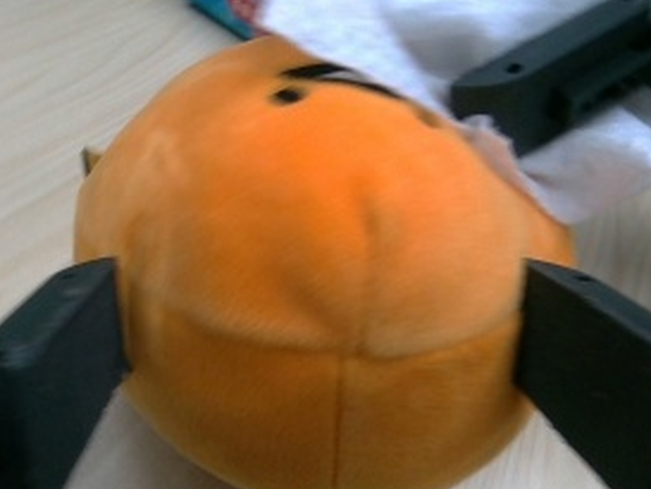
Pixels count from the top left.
| nearer of the wipe @ <480, 27> and the round orange plush toy @ <313, 277> | The round orange plush toy. |
| point <65, 94> depth | 10 in. |
| distance camera to point <549, 327> | 3 in. |
| distance the round orange plush toy @ <313, 277> to the wipe @ <480, 27> | 4 in. |
| depth at point <306, 220> | 3 in. |
| farther target (point <36, 96>, point <299, 411>) | Point <36, 96>. |
